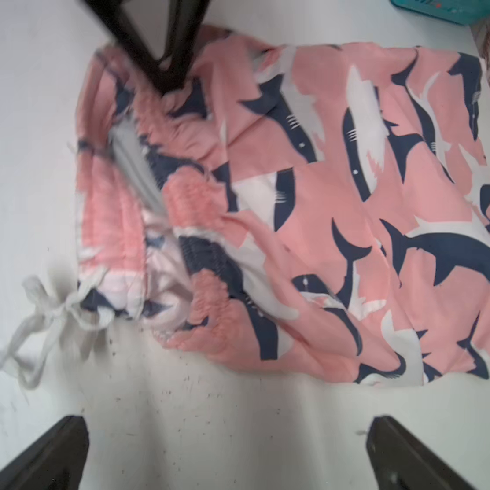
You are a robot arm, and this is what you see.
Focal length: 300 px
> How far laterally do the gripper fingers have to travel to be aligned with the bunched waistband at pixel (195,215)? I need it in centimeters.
1.7 centimeters to the left
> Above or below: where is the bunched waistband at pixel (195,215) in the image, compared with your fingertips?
above
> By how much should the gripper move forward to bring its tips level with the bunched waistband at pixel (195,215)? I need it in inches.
~3.4 inches
